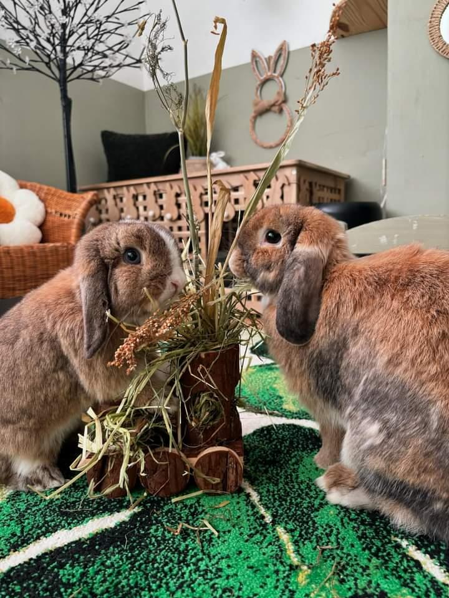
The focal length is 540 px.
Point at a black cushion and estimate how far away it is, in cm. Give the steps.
Location: (140, 155)
Edge pixels: (106, 155), (179, 155)
Size in the image = 179 − 106 = 73 px
True size ≈ 35.6 cm
Distance = focal length × true size / size in the image = 540 × 35.6 / 73 = 263.3 cm
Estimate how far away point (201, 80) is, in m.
2.844
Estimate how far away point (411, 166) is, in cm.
179.5
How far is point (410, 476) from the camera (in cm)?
98.8
